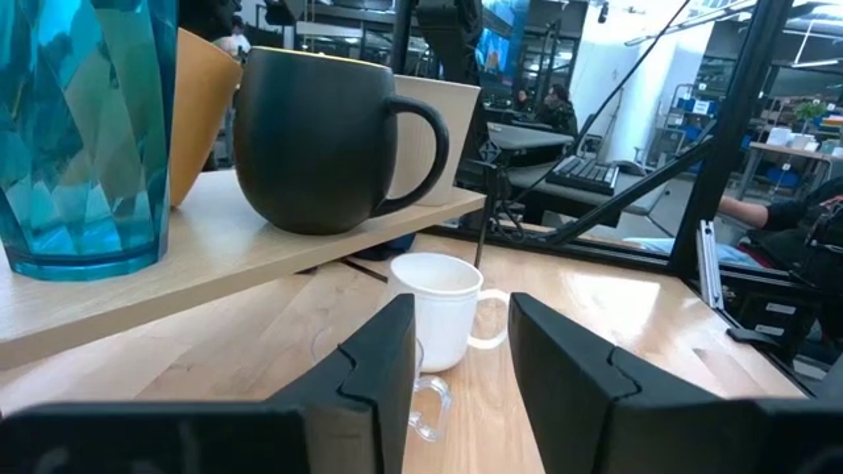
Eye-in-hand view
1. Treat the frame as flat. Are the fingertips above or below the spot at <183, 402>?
The fingertips appear above the spot at <183, 402> in the frame.
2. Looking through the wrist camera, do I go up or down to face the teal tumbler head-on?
Go up to aim at the teal tumbler.
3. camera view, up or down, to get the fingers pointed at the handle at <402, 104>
The gripper should go up.
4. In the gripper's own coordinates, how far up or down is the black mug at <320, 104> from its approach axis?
Approximately 4.7 centimeters up.
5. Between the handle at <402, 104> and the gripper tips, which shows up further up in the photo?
In the photo, the handle at <402, 104> appears further up.
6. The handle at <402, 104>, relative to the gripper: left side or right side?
Left, as far as I can tell.
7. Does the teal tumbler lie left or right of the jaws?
left
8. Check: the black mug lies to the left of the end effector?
Yes.
